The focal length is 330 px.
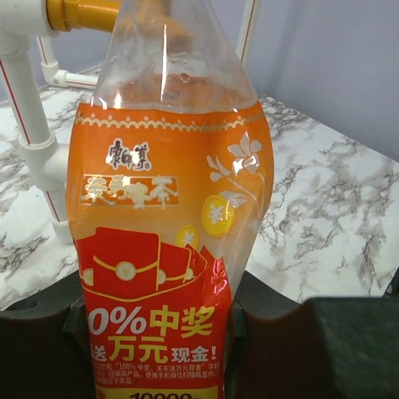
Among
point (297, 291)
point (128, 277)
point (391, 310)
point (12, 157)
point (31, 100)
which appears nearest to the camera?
point (391, 310)

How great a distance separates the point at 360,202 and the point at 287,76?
34.4 centimetres

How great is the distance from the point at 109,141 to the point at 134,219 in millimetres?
19

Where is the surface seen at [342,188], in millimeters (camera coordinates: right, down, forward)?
(243, -18, 567)

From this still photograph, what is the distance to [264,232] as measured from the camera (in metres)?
0.485

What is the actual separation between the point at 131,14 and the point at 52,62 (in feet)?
2.159

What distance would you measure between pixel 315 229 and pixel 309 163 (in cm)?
15.1

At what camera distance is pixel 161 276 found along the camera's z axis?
7.3 centimetres

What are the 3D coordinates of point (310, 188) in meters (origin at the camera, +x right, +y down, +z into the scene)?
(0.186, -0.017, 0.558)

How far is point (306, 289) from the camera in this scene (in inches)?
16.96

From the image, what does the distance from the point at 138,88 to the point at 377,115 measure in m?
0.704

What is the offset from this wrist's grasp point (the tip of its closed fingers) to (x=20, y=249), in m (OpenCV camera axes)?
(-0.222, 0.046, 0.267)

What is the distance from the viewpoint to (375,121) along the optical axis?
2.204 ft

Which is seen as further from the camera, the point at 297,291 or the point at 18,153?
the point at 18,153

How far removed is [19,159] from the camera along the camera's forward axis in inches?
20.57

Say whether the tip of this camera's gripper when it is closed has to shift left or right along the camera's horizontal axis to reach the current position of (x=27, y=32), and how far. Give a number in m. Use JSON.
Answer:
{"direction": "left", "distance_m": 0.100}

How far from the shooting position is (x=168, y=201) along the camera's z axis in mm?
73

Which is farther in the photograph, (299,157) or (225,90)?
(299,157)

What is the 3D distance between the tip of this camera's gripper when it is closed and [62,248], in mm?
326

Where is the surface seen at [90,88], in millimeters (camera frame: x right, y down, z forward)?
(-226, -233, 668)

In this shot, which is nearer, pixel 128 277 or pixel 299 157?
pixel 128 277

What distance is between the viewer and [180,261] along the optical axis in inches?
2.87

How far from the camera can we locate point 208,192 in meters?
0.079

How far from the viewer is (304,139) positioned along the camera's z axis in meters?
0.651

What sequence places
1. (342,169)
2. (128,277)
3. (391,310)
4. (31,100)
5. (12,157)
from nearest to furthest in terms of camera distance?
(391,310) → (128,277) → (31,100) → (12,157) → (342,169)

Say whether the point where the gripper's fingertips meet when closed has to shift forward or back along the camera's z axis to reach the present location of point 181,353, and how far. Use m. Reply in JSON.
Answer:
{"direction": "back", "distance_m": 0.072}
